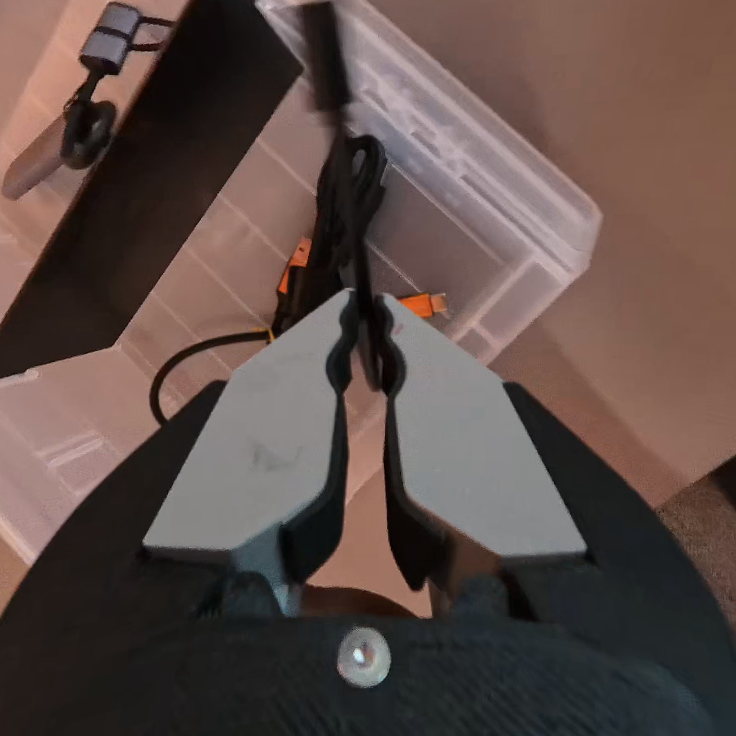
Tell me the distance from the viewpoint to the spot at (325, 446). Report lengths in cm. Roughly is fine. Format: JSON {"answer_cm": 8}
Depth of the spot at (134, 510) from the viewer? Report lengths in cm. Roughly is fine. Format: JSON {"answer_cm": 7}
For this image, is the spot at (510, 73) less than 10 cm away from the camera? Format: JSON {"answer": false}
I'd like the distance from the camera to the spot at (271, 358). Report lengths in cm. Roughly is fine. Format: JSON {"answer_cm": 10}
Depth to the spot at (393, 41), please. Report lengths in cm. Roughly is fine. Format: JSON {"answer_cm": 11}
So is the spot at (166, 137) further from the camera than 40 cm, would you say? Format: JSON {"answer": false}
